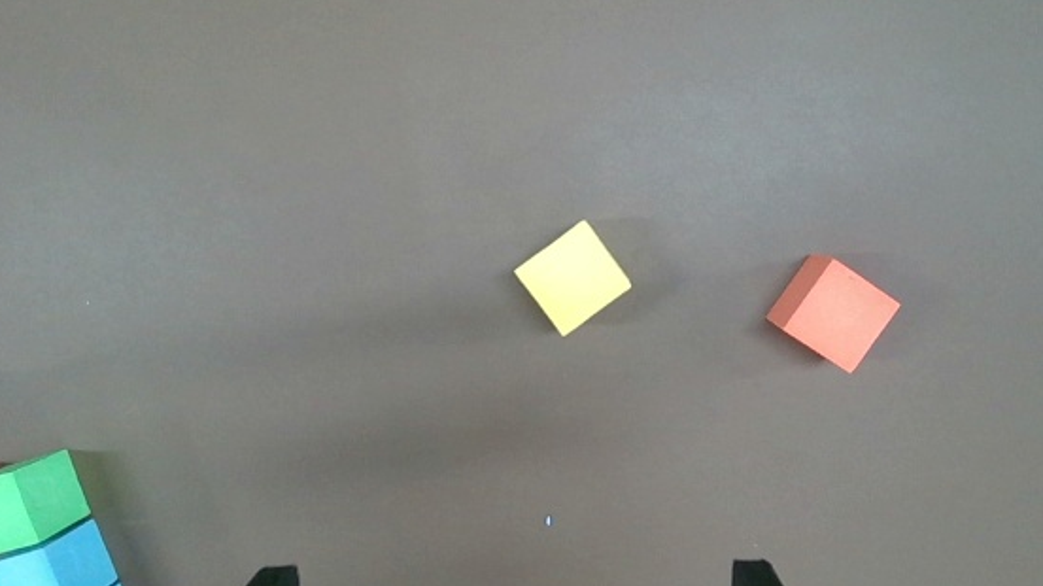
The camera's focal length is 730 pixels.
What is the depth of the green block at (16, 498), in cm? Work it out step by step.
Real size ≈ 6.5 cm
Opposite edges: (6, 468), (34, 545)
Size in the image = √((34 - 6)² + (545 - 468)²) = 82 px
Depth = focal length × real size / size in the image = 730 × 6.5 / 82 = 57.9 cm
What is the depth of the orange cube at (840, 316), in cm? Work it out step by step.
Real size ≈ 7.2 cm
Opposite edges: (791, 282), (874, 339)
Size in the image = √((874 - 791)² + (339 - 282)²) = 101 px
Depth = focal length × real size / size in the image = 730 × 7.2 / 101 = 52.0 cm
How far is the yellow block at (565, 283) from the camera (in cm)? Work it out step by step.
Real size ≈ 6.3 cm
Opposite edges: (538, 303), (609, 252)
Size in the image = √((609 - 538)² + (303 - 252)²) = 87 px
Depth = focal length × real size / size in the image = 730 × 6.3 / 87 = 52.9 cm
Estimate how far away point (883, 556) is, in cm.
60.2
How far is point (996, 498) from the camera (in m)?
0.590
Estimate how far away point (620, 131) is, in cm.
57.0
